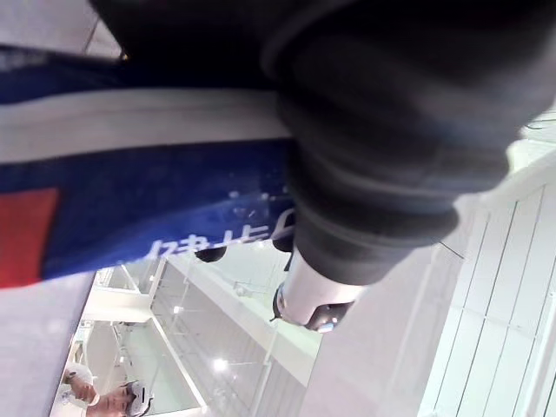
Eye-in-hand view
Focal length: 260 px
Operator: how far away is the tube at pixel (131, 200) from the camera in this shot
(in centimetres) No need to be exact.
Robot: 7
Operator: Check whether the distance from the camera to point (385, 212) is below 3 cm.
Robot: no
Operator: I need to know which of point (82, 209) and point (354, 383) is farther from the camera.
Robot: point (354, 383)
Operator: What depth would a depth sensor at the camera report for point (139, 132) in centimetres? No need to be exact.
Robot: 6
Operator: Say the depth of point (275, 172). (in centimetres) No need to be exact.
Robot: 8
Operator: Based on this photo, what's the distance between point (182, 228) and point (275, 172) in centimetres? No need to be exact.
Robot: 3
